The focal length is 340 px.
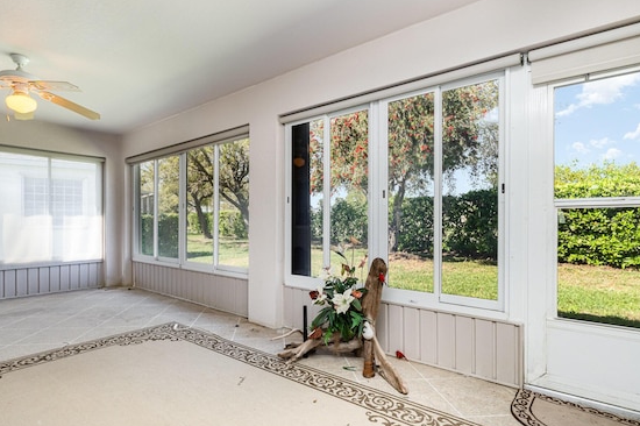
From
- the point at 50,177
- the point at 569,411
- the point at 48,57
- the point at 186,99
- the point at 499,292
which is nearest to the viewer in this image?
the point at 569,411

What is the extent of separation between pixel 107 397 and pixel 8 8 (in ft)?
8.62

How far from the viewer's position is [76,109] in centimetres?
307

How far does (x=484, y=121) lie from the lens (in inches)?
96.7

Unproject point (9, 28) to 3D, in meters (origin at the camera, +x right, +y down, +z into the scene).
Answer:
(-2.29, -1.36, 2.48)

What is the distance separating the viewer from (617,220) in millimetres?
2085

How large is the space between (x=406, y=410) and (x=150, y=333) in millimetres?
2496

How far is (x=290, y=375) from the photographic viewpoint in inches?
94.0

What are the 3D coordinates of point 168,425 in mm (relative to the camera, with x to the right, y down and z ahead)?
(-810, 1131, 1766)

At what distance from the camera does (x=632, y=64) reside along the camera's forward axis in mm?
1949

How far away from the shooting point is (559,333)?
2146 mm

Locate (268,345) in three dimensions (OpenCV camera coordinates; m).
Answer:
(-0.46, 1.18, 3.00)

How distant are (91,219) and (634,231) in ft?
21.4

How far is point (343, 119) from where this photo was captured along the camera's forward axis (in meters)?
3.17

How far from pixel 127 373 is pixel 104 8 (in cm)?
253

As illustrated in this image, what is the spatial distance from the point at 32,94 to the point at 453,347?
191 inches

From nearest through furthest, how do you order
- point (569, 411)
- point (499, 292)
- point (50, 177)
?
point (569, 411)
point (499, 292)
point (50, 177)

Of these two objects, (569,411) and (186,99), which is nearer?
(569,411)

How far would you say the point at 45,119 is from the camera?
478 cm

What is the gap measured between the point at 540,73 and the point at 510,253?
3.74ft

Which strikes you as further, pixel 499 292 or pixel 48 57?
pixel 48 57

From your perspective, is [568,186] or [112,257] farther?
[112,257]

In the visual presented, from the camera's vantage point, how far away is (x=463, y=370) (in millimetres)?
2403
